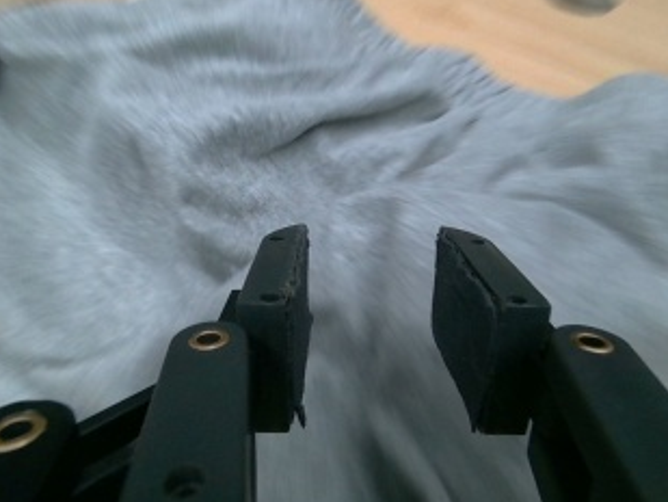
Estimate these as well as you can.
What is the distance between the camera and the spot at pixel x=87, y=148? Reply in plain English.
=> About 20.4 centimetres from the camera.
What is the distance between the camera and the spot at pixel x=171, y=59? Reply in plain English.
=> About 23.4 centimetres from the camera.
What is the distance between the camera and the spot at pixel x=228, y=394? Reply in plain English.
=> About 6.0 centimetres from the camera.
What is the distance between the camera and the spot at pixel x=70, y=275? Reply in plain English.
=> About 17.3 centimetres from the camera.
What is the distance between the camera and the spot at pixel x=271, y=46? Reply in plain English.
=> About 24.6 centimetres from the camera.
